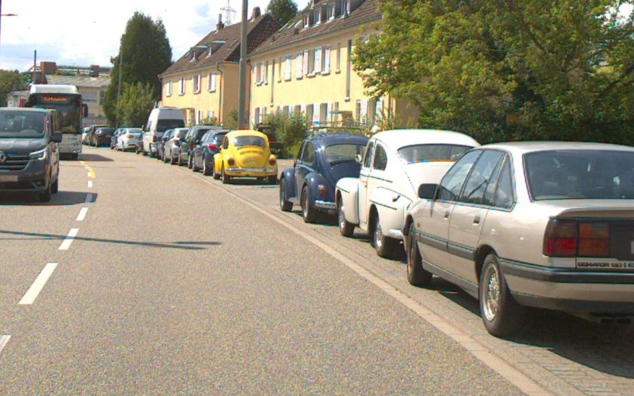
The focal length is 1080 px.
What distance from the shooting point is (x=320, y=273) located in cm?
1195

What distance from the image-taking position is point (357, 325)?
876 centimetres

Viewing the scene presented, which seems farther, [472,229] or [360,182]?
[360,182]

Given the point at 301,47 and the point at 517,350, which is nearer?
the point at 517,350

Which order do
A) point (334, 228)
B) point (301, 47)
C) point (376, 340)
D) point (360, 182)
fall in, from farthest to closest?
point (301, 47), point (334, 228), point (360, 182), point (376, 340)

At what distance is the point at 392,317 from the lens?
9.21 metres

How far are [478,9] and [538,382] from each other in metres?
32.2

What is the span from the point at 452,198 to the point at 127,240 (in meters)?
6.27

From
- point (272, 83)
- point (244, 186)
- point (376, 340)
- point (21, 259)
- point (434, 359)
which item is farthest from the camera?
point (272, 83)

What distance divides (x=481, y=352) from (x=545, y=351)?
47 centimetres

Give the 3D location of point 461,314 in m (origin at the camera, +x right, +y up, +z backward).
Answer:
(1.21, -0.93, -9.34)

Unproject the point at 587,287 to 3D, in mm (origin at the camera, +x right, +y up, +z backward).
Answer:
(1791, -565, -7482)

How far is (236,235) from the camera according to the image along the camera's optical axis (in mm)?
15890

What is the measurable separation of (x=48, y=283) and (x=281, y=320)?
3008mm

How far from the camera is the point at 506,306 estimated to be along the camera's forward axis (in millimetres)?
8321

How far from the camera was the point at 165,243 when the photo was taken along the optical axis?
14730 mm

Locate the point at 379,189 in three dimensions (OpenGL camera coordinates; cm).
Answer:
(77, 11, -1359)

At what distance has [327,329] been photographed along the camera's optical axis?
28.2 feet

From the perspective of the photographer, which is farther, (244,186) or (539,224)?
(244,186)

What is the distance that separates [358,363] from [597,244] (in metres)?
1.75

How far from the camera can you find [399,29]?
126ft

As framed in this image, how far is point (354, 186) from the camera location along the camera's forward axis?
51.0ft

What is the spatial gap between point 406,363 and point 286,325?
5.16 feet
